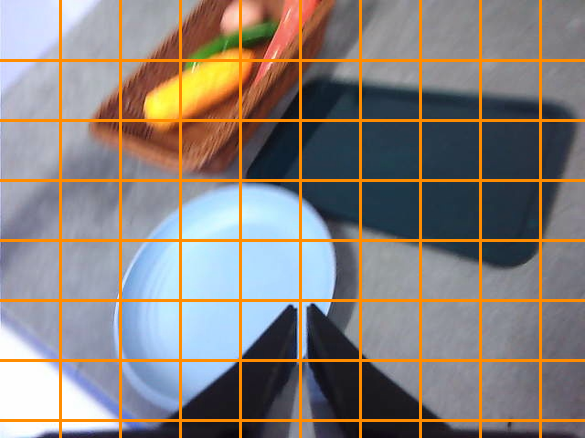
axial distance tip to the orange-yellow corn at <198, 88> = 36.7 centimetres
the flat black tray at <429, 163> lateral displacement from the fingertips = Right 11.2 centimetres
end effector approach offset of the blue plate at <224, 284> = 21.8 centimetres
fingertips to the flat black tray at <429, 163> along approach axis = 24.4 centimetres
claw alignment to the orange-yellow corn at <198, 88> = Left 11.0 centimetres, up 4.1 centimetres
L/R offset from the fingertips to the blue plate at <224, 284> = Left 6.8 centimetres
